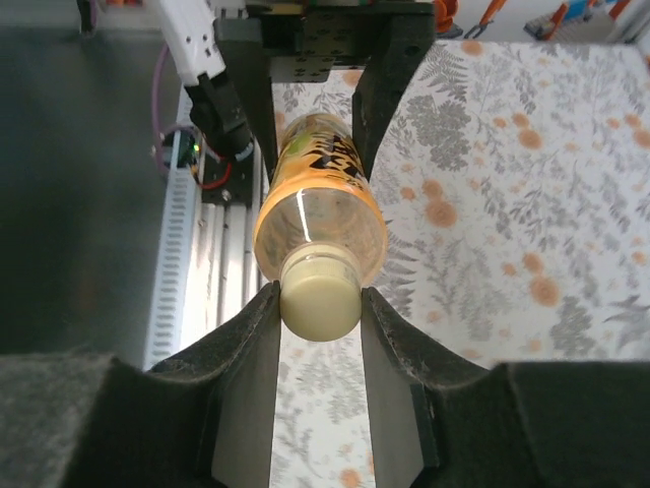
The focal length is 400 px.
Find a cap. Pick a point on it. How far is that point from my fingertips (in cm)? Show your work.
Where the fingertips would meet: pixel (322, 293), depth: about 14.9 cm
Cap: pixel (319, 279), depth: about 14.0 cm
Ahead = object depth - fingertip depth = 14.0 - 14.9 = -0.9 cm
Right of the fingertips: about -0.1 cm
Down from the fingertips: about -0.6 cm
Distance = sqrt(ahead^2 + right^2 + down^2) = sqrt((-0.9)^2 + (-0.1)^2 + (-0.6)^2) = 1.1 cm
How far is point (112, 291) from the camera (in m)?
0.498
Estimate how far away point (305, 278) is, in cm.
14.0
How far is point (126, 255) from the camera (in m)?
0.519
